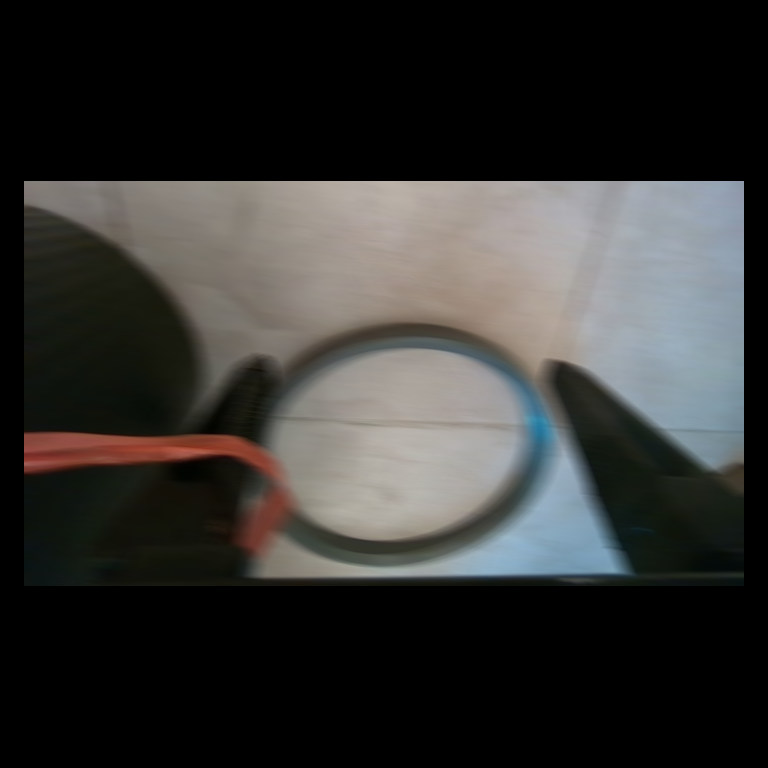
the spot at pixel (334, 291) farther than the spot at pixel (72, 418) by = 4.1 in
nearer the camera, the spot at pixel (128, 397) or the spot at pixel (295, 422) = the spot at pixel (128, 397)
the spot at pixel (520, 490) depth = 13.4 in
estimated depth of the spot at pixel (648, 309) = 10.2 in
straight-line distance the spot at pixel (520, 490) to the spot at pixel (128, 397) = 12.6 in
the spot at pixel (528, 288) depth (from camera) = 9.8 in
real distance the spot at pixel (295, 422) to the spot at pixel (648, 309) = 11.0 in
